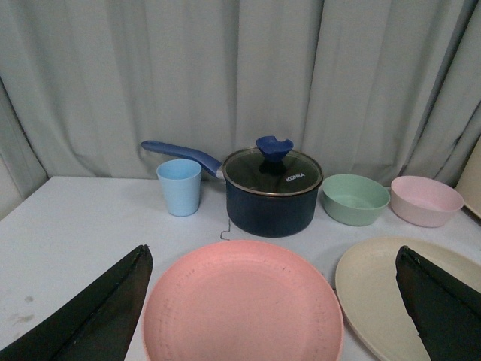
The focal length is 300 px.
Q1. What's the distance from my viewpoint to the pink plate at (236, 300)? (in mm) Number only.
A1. 385

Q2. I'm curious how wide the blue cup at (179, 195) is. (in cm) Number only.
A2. 6.3

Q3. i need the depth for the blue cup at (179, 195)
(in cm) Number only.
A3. 51.0

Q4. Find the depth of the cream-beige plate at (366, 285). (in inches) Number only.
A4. 16.0

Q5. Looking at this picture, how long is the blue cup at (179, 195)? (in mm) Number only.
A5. 102

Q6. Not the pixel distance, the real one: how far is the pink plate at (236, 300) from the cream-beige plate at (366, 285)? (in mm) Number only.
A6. 178

